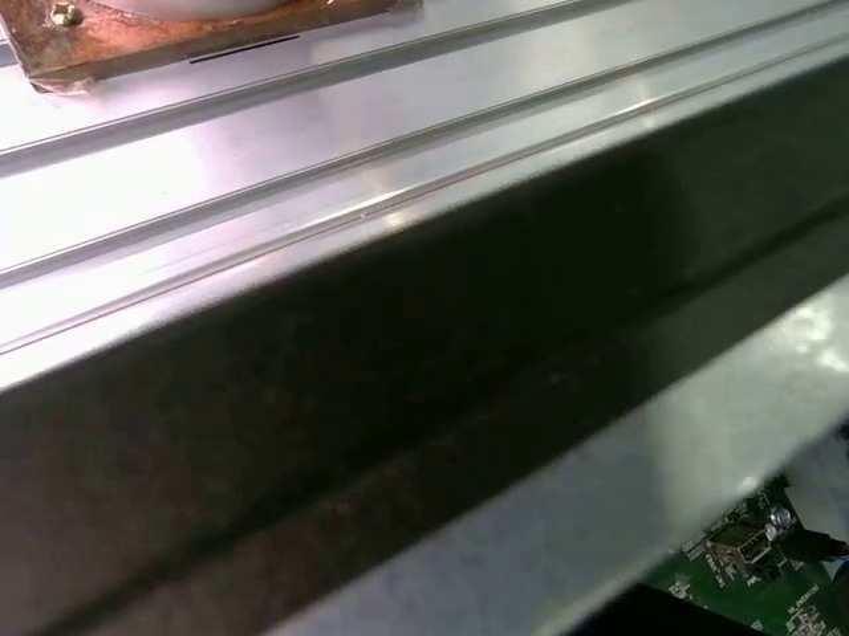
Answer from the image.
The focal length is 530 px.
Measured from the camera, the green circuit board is 20 cm away.
